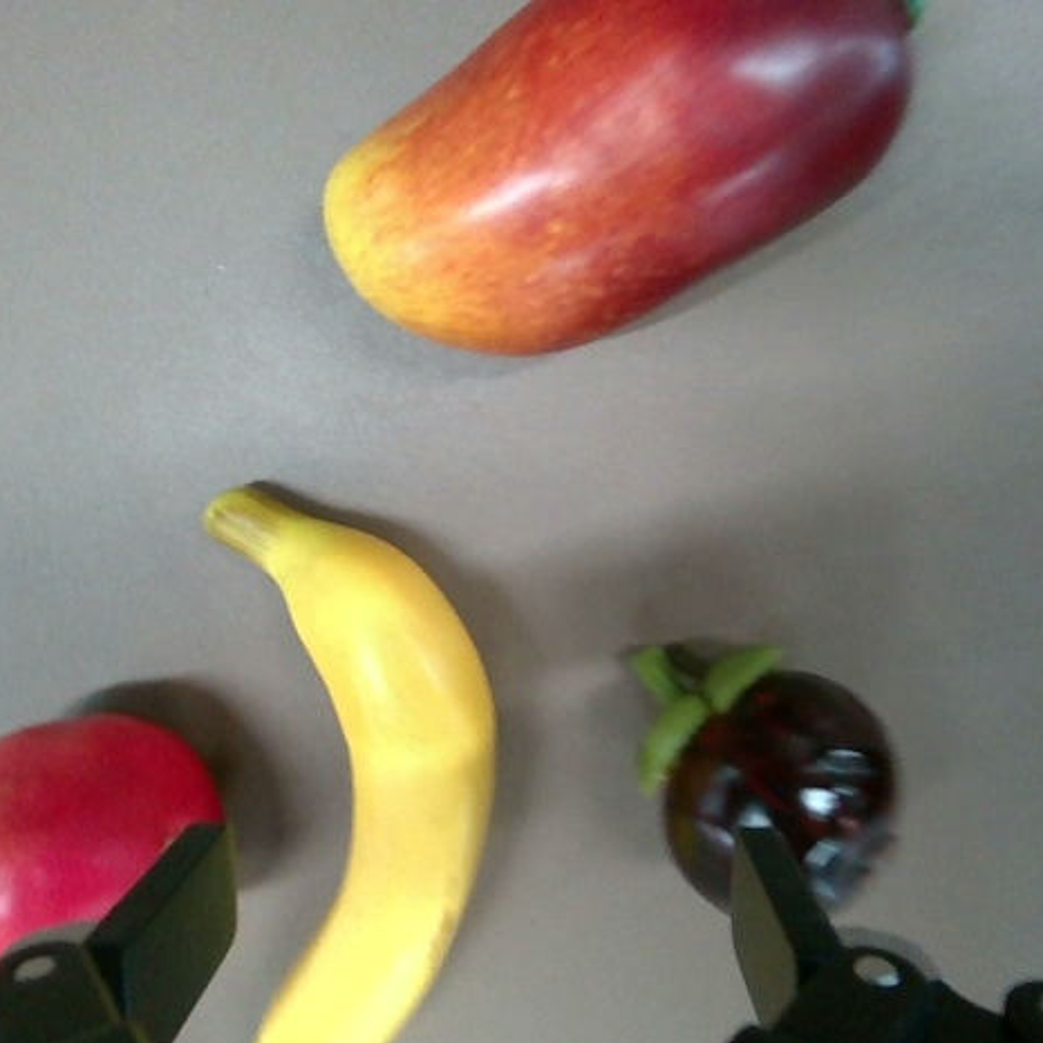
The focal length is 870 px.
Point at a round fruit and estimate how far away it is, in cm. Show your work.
Position in the image: (757, 744)
Opposite edges: (643, 781), (894, 771)
Size in pixels = sqrt((894 - 643)**2 + (781 - 771)**2) = 251 px
True size ~ 5.9 cm
Depth = focal length * true size / size in pixels = 870 * 5.9 / 251 = 20.5 cm
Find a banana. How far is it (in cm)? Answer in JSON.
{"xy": [388, 643], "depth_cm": 21.5}
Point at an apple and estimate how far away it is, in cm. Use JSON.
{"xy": [41, 833], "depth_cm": 20.6}
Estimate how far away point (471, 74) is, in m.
0.167
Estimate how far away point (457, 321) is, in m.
0.182
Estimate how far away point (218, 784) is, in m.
0.269
